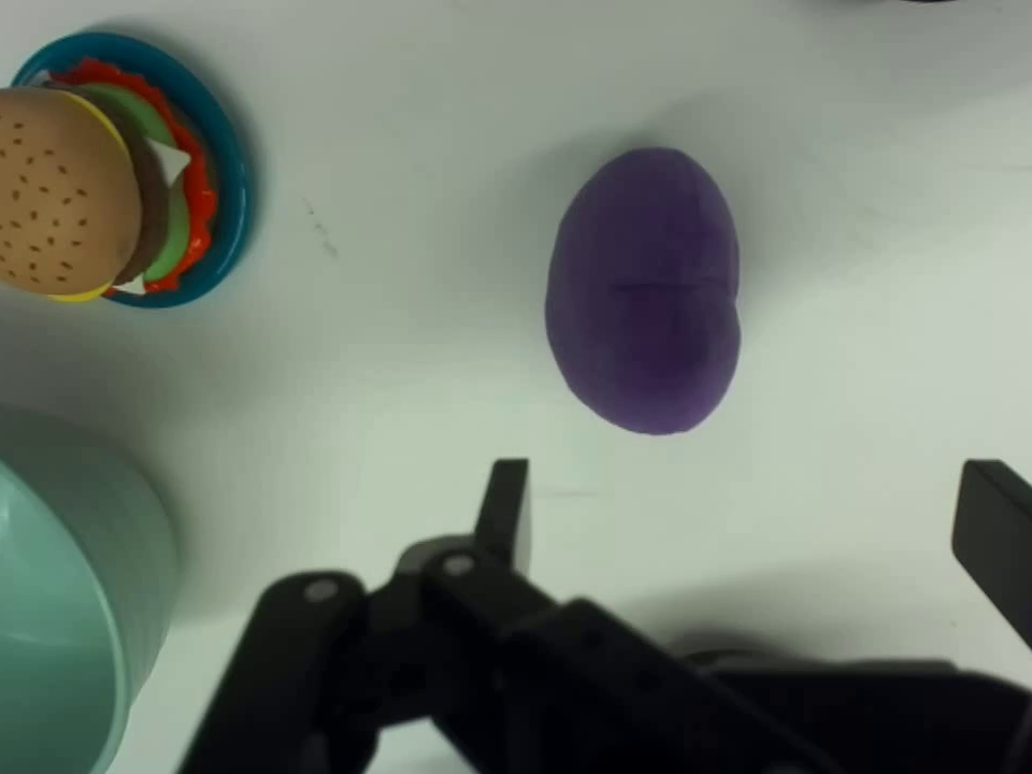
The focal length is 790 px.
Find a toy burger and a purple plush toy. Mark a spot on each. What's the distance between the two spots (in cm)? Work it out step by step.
Toy burger: at (90, 175), depth ≈ 23.9 cm
Purple plush toy: at (645, 259), depth ≈ 21.9 cm
Difference in the image plane ≈ 16.9 cm
Depth difference = 23.9 - 21.9 = 2.0 cm
Straight-line distance = sqrt(difference in the image plane^2 + depth difference^2) = sqrt(16.9^2 + 2.0^2) = 17.0 cm
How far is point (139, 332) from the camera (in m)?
0.321
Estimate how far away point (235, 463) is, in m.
0.332
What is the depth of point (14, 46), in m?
0.293
